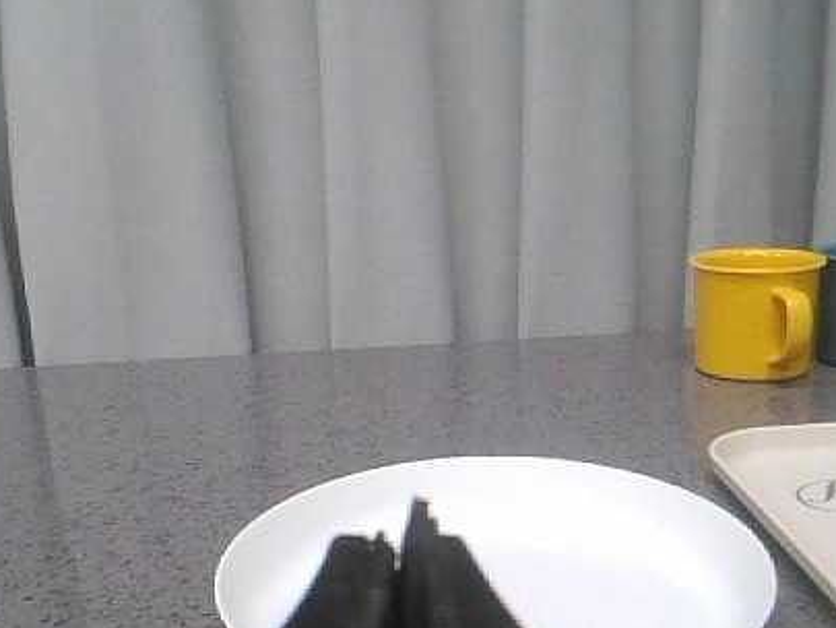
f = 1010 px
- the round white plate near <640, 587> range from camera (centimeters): 36.0
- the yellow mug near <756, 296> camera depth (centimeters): 58.3
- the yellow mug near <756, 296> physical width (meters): 0.072
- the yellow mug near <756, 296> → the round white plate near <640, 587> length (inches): 11.0
